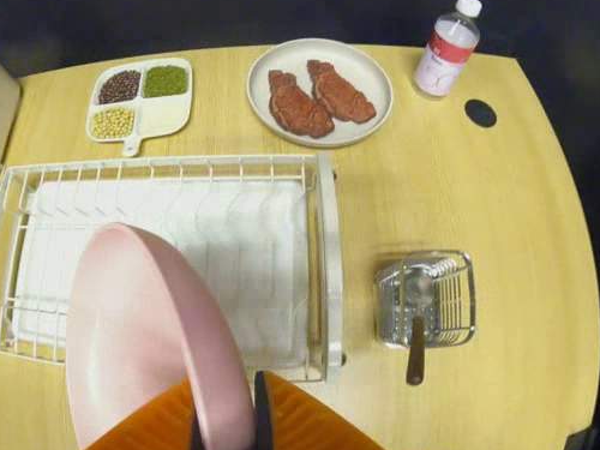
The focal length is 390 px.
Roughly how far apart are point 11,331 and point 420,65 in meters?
0.675

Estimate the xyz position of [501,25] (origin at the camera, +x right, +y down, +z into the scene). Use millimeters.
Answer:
(379, -393, 544)

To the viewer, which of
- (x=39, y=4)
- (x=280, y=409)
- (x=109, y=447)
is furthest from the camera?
(x=39, y=4)

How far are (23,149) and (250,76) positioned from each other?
355 millimetres

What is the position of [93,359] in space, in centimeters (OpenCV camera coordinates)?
(-13.0, 10.2, 21.5)

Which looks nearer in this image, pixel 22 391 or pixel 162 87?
pixel 22 391

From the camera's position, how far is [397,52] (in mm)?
570

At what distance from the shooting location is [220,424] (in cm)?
9.6

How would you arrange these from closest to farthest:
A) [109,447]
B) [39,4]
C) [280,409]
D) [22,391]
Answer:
[109,447] → [280,409] → [22,391] → [39,4]

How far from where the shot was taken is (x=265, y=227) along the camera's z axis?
0.436m

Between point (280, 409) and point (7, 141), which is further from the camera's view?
point (7, 141)

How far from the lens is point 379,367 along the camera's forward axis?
0.392 metres

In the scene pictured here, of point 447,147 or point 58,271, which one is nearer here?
point 58,271

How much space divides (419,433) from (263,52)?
0.628 metres

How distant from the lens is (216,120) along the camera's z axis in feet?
1.624

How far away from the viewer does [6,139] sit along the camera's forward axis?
466 millimetres

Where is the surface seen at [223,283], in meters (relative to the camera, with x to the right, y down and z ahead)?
(-0.080, 0.073, 0.410)

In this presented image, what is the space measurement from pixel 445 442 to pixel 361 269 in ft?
0.853

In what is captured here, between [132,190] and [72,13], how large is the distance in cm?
41.8

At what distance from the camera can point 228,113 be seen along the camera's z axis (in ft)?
1.641

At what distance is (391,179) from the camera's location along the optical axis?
0.478m

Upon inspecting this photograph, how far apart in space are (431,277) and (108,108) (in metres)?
0.489

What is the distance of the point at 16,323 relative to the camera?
369mm
